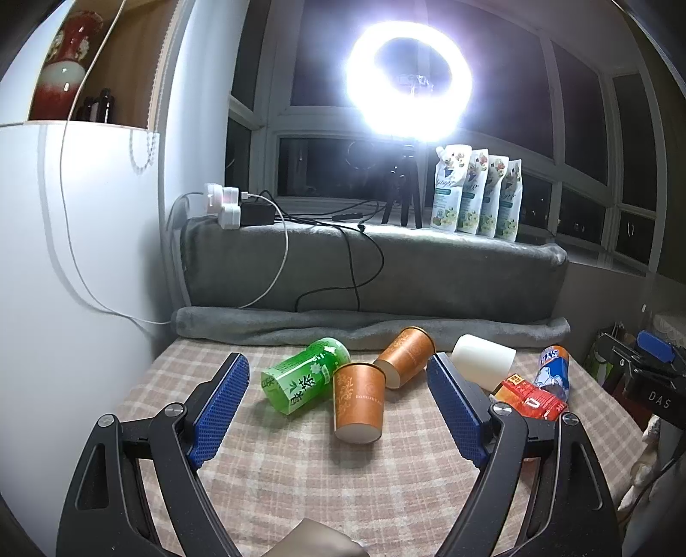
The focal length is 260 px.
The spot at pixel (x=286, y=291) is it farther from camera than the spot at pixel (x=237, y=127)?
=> no
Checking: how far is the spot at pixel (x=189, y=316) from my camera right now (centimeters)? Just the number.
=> 42.7
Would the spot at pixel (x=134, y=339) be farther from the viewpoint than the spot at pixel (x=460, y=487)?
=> yes
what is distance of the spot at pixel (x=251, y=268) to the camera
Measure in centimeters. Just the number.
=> 45.9
